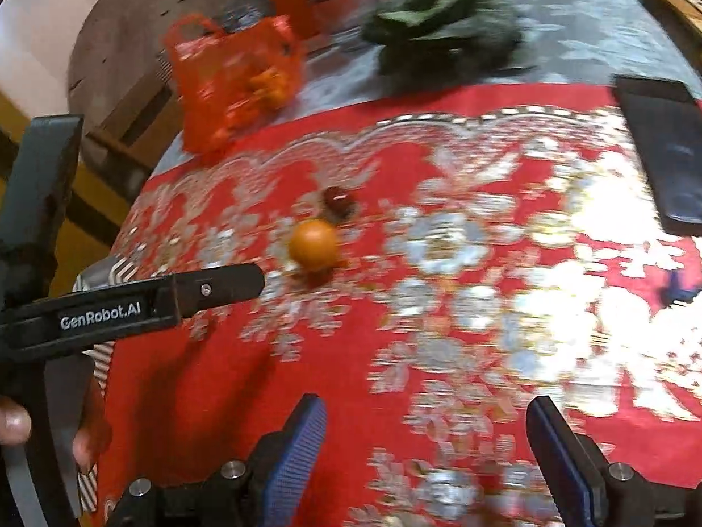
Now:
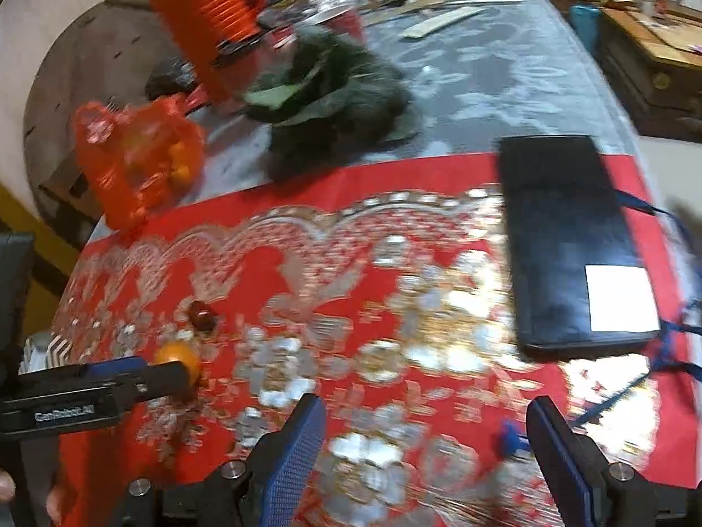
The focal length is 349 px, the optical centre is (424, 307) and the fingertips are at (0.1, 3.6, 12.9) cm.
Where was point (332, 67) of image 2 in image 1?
out of view
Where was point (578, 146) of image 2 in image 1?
[677, 88]
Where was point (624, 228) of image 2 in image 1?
out of view
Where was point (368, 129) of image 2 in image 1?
[490, 57]
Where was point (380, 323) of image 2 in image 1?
[544, 199]
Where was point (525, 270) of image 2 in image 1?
[657, 168]
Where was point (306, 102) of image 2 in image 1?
[440, 24]
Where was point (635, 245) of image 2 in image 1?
out of view
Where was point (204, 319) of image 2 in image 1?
[342, 204]
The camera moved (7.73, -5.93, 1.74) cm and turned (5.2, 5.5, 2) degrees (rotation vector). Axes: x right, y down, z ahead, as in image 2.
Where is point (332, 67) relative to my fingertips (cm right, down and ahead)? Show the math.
Match in image 1: out of view, so can't triangulate
Estimated depth ≈ 21.8 cm
Right of the camera ≈ -7.1 cm
Down from the camera ≈ -18.6 cm
From the fingertips = (right, down, depth) − fingertips = (-7.1, -18.6, 21.8) − (0.1, 3.6, 12.9) = (-7.2, -22.2, 8.9) cm
Would closing now pinch that exact spot? no
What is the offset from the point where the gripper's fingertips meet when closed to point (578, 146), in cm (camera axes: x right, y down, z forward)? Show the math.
Match in image 1: (677, 88)
Lens distortion: too large to triangulate
Estimated depth ≈ 21.2 cm
Right of the camera ≈ 11.0 cm
Down from the camera ≈ -11.4 cm
From the fingertips = (right, down, depth) − fingertips = (11.0, -11.4, 21.2) − (0.1, 3.6, 12.9) = (10.9, -15.0, 8.3) cm
Would closing now pinch that exact spot? no
